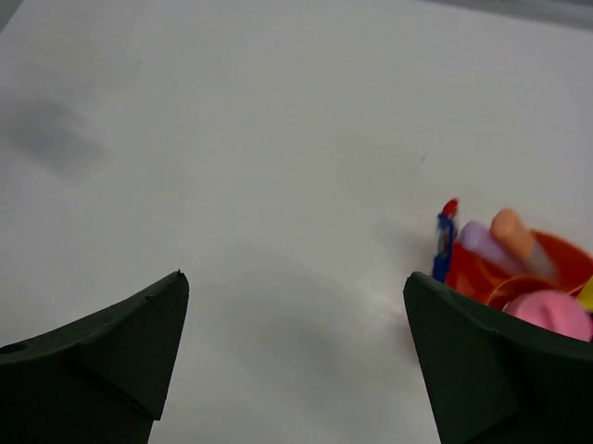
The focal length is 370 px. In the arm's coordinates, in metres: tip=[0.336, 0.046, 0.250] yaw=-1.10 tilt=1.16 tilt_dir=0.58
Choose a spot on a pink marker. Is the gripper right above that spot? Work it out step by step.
Pink marker: at (552, 310)
Spot straight below the gripper: (362, 314)
Error right in the picture ≈ 0.129 m
Error up in the picture ≈ -0.011 m
Picture right, in the arm's axes = (cos(yaw), sin(yaw)) = (cos(-1.10), sin(-1.10)) = (0.454, -0.891)
Picture up, in the arm's axes = (-sin(yaw), cos(yaw)) = (0.891, 0.454)
Move = error right * picture right + error up * picture up = 0.129 * (0.454, -0.891) + (-0.011) * (0.891, 0.454) = (0.049, -0.120) m
New position = tip + move = (0.336, 0.046) + (0.049, -0.120) = (0.385, -0.074) m
Length of the move = sqrt(0.049^2 + (-0.120)^2) = 0.130 m
Lined up (within 0.02 m)? 0.130 >= 0.02, so no
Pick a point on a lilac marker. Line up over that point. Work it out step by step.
Lilac marker: at (476, 240)
Spot straight below the gripper: (362, 314)
Error right in the picture ≈ 0.100 m
Error up in the picture ≈ 0.044 m
Picture right, in the arm's axes = (cos(yaw), sin(yaw)) = (cos(-1.10), sin(-1.10)) = (0.454, -0.891)
Picture up, in the arm's axes = (-sin(yaw), cos(yaw)) = (0.891, 0.454)
Move = error right * picture right + error up * picture up = 0.100 * (0.454, -0.891) + 0.044 * (0.891, 0.454) = (0.085, -0.069) m
New position = tip + move = (0.336, 0.046) + (0.085, -0.069) = (0.421, -0.023) m
Length of the move = sqrt(0.085^2 + (-0.069)^2) = 0.109 m
Already lined up (within 0.02 m)? 0.109 >= 0.02, so no
